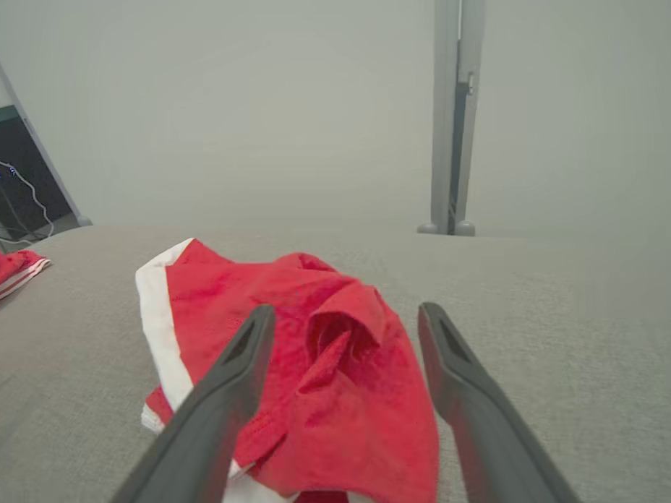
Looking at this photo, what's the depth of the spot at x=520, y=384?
The depth is 222 mm.
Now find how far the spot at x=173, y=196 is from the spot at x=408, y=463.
About 881 mm, straight-line.
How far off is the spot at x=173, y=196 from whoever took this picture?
That's 884 mm.
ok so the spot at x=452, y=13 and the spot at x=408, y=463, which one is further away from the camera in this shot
The spot at x=452, y=13 is the farther one.
